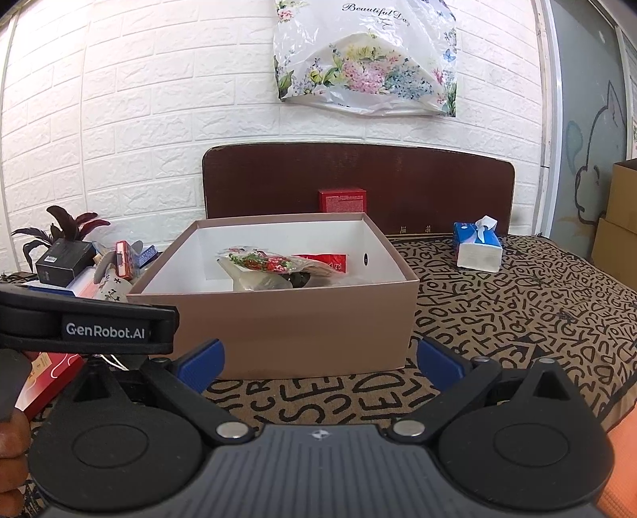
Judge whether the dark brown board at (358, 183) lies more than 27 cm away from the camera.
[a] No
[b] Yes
b
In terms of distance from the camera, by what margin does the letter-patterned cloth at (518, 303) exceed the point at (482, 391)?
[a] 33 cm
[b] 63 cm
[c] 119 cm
a
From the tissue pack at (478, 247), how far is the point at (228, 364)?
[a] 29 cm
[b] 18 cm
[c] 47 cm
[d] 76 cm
c
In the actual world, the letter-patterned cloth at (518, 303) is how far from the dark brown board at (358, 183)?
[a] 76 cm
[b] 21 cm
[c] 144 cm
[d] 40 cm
d
